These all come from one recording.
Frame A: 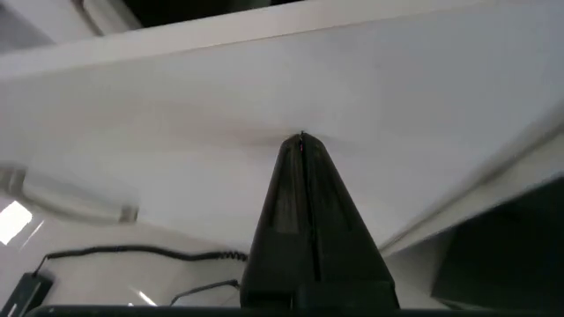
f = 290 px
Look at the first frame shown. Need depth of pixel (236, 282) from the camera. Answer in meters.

0.900

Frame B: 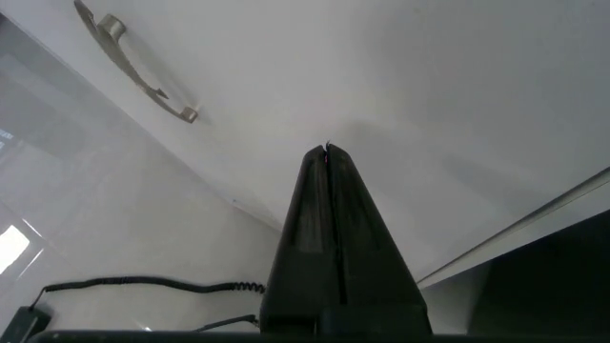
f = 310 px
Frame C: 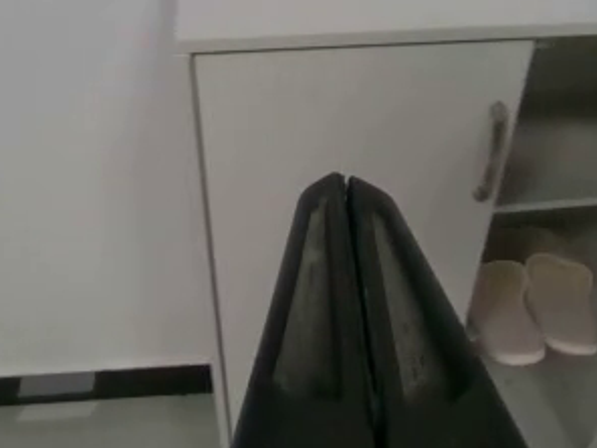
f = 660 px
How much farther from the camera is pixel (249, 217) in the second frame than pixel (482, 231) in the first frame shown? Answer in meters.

0.237

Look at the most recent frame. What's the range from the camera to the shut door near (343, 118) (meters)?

0.518

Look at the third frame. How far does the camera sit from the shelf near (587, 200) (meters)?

0.685

